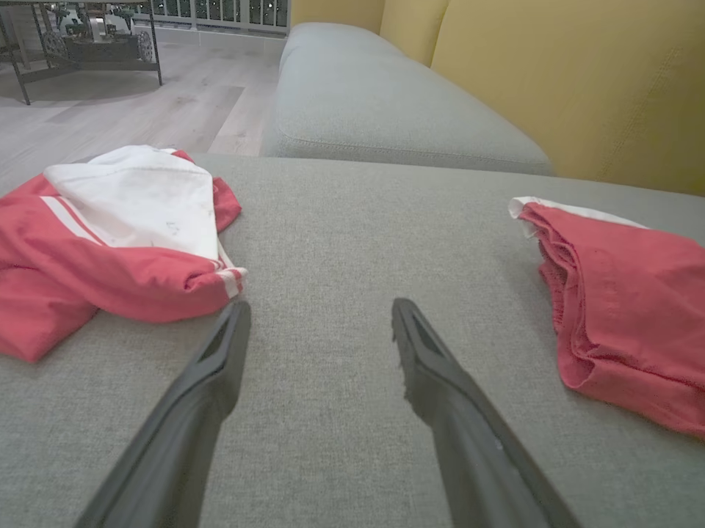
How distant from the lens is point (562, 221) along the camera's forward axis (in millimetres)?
253

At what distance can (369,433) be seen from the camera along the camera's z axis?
178 mm

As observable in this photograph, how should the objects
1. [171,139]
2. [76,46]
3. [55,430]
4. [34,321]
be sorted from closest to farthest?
[55,430], [34,321], [171,139], [76,46]

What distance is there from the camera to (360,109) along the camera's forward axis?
2.321ft

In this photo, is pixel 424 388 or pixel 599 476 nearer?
pixel 424 388

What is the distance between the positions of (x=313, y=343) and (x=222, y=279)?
67mm

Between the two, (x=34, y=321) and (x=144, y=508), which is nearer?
(x=144, y=508)

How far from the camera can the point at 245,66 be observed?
8.970 feet

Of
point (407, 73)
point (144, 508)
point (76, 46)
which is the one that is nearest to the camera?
point (144, 508)

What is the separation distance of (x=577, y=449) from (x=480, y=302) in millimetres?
102

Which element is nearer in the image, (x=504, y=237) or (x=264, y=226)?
(x=264, y=226)

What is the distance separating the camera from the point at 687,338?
0.209 m

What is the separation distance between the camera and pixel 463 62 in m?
1.237

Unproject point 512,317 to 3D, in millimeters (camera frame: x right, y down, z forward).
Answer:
(108, 36, 251)

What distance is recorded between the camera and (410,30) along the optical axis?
5.902 feet

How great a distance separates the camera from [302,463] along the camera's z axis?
16.2cm

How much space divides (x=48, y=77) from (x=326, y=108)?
1.979 m

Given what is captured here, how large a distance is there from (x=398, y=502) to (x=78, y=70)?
9.471 feet

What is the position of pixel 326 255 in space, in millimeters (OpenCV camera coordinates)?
(-20, -6, 274)

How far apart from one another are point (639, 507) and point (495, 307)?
12.8cm

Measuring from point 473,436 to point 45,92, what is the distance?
2457 mm

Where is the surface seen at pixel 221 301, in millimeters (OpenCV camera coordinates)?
(-73, 21, 195)

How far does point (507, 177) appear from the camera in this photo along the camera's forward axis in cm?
46.7
